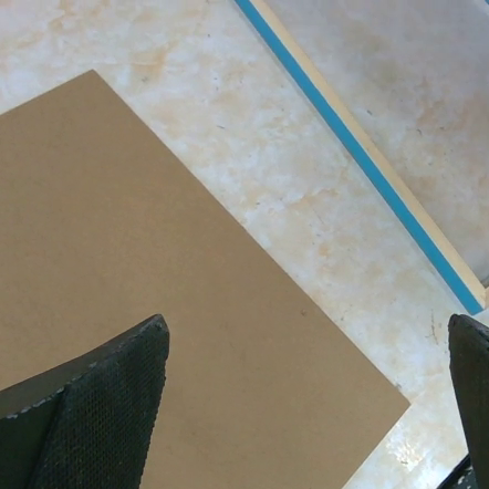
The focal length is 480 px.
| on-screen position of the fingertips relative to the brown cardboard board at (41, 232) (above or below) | below |
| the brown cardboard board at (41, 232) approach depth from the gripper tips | 6.9 inches |
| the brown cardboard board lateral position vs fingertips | left 8.2 inches |
